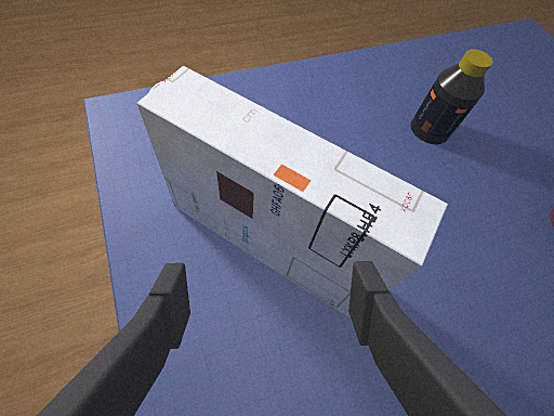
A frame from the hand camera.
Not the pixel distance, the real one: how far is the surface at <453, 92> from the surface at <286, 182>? Approximately 11.1 in
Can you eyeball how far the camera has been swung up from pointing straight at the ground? Approximately 30 deg
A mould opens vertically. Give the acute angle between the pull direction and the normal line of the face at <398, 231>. Approximately 0 deg
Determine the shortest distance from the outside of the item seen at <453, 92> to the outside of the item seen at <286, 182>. Approximately 8.4 in
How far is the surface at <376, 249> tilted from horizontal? Approximately 90 deg
